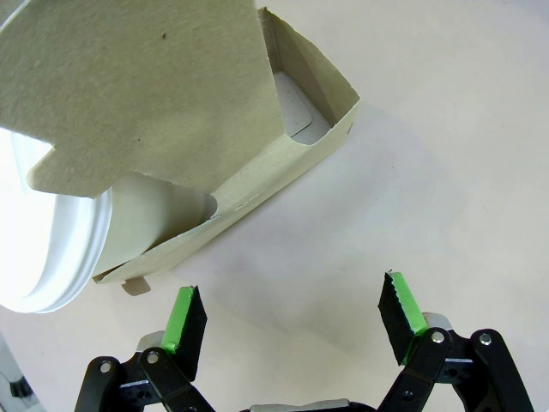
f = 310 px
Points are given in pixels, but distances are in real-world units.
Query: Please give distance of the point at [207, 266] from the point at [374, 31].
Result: about 25.4 cm
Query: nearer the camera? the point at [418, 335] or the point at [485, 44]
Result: the point at [418, 335]
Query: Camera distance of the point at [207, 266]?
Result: about 24.7 cm
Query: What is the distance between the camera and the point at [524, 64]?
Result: about 21.6 cm
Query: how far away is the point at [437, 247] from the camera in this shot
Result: about 22.3 cm
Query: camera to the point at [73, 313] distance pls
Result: about 26.4 cm
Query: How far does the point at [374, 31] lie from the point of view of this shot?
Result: about 23.9 cm
